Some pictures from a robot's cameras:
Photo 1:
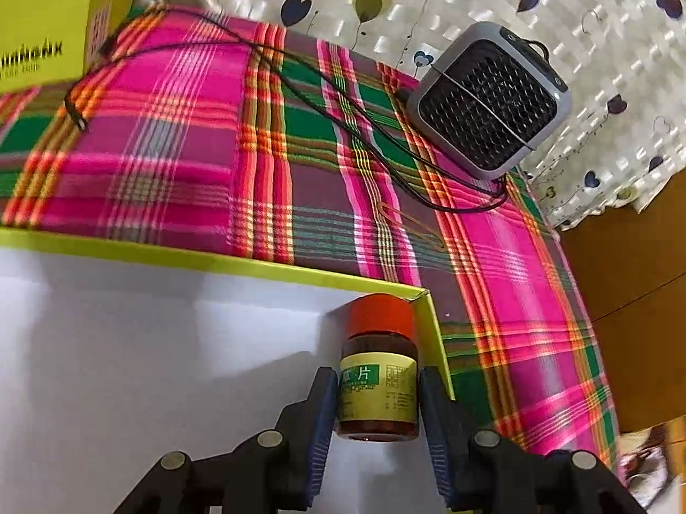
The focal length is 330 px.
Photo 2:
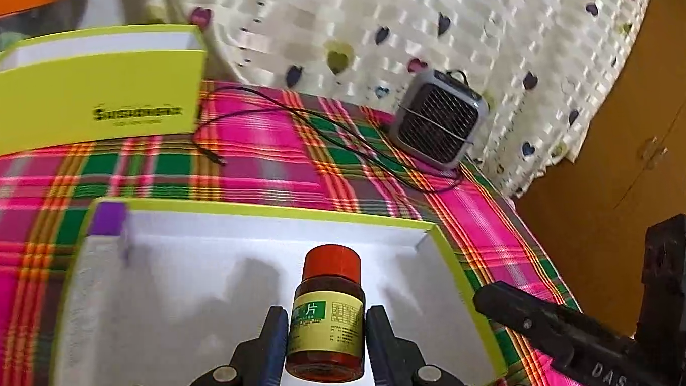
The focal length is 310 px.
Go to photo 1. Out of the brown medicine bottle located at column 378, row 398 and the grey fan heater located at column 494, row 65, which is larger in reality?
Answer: The grey fan heater.
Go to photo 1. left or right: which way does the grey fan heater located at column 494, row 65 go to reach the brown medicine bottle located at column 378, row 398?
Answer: Left.
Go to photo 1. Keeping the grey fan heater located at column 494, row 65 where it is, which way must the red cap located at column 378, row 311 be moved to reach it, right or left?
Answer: Right.
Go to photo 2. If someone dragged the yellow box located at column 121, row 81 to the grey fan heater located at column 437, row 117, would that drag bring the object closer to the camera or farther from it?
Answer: Farther.
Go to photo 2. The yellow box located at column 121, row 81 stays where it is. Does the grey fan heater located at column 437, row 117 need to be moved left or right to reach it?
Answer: Left.
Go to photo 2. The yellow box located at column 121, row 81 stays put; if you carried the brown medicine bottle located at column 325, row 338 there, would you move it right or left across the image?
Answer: Left.
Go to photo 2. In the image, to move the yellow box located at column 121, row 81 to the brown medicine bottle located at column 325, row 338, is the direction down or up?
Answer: Down.
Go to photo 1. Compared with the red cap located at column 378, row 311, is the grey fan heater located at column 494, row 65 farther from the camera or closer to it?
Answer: Farther.
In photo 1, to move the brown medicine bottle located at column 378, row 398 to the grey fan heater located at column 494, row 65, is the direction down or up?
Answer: Up.
